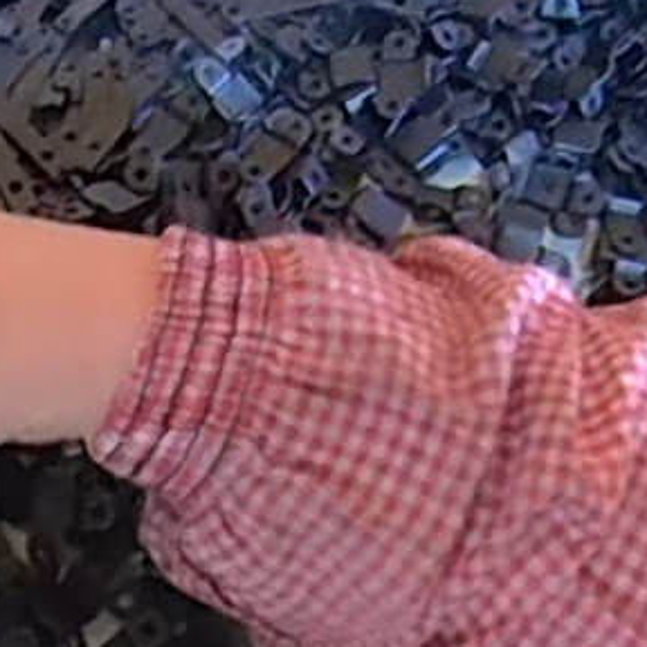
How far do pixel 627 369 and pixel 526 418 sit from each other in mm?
26

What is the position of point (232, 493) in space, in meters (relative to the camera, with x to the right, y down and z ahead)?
(-0.019, 0.034, 0.267)

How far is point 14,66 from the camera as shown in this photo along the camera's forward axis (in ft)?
1.368

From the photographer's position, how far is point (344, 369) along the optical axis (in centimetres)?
25.7

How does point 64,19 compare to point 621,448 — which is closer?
point 621,448

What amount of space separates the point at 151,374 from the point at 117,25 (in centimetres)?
21.0

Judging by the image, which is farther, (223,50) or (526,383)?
(223,50)

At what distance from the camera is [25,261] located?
10.21 inches

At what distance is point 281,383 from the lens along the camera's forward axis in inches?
10.22

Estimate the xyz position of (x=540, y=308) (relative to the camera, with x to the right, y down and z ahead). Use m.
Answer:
(0.047, -0.003, 0.291)

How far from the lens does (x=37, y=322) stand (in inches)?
9.92

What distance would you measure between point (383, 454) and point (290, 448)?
18mm

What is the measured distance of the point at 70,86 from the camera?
1.362ft

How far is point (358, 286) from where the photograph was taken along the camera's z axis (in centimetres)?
27.4

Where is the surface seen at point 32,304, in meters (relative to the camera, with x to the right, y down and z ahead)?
(-0.056, -0.004, 0.253)

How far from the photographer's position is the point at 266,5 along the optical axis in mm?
446

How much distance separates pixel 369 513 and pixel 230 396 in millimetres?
36

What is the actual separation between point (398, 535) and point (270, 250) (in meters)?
0.067

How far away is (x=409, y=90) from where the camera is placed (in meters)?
0.420

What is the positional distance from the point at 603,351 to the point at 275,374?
0.072m

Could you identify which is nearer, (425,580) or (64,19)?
(425,580)
